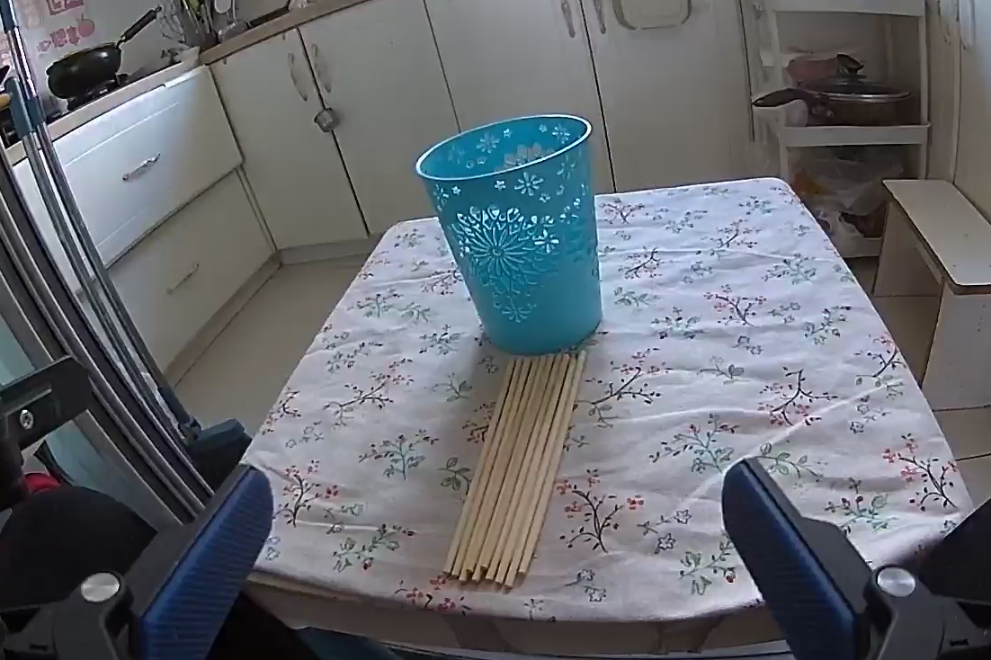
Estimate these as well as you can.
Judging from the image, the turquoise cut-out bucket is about 19.2 cm long.
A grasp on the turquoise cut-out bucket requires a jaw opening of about 10.5 cm.
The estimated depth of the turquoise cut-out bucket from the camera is 34.4 cm.
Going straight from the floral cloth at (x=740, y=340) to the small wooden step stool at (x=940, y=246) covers 58.9 cm.
